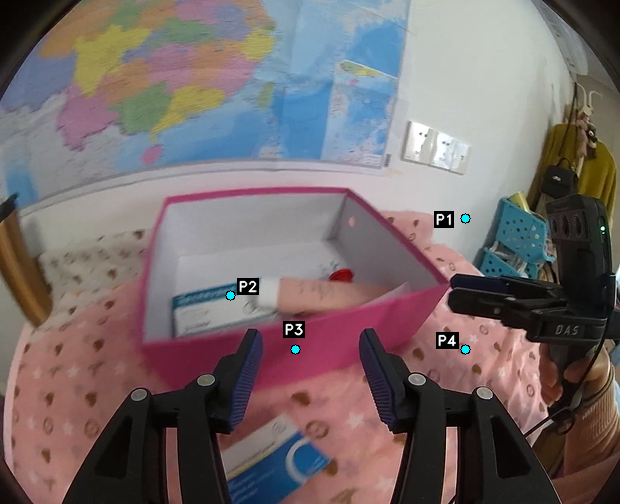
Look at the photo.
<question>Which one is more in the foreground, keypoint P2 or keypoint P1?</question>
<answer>keypoint P2</answer>
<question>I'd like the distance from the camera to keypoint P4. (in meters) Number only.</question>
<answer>0.277</answer>
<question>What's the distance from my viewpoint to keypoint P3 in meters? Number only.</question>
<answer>0.180</answer>
